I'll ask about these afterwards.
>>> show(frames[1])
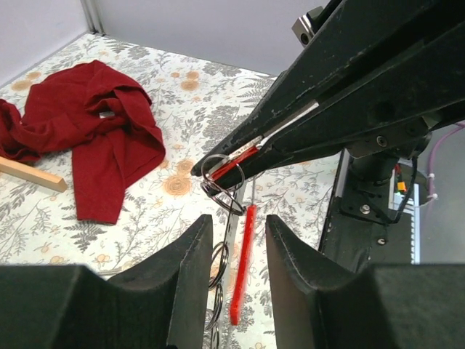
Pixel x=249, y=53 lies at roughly 77.6 cm from the camera.
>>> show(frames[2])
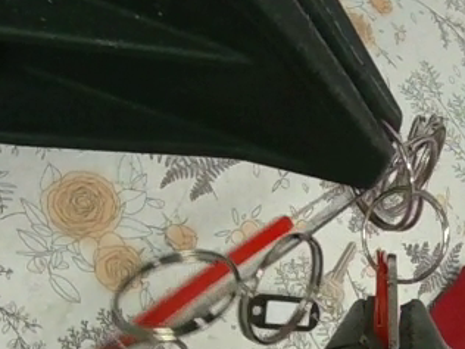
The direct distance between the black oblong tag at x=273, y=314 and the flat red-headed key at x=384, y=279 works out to 28.5 cm.
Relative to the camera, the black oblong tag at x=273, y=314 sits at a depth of 40.1 cm.
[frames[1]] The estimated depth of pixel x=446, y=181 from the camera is 51.2 cm.
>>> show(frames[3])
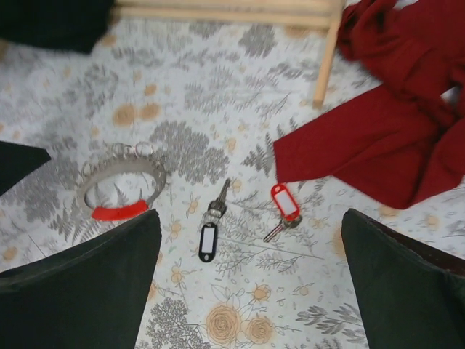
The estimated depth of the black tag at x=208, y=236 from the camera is 38.3 cm.
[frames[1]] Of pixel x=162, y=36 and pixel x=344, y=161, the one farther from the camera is pixel x=162, y=36.
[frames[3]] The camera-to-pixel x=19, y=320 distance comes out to 6.3 cm.
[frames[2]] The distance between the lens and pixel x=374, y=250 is 43.8 cm.
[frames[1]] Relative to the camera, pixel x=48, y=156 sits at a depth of 54.4 cm.
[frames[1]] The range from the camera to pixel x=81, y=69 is 65.1 cm.
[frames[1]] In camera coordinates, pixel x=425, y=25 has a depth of 9.2 cm.
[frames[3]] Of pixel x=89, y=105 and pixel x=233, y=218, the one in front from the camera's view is pixel x=233, y=218.
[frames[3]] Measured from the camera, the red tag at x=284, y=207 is 37.2 cm away.
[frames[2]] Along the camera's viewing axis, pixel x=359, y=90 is 11.8 cm out.
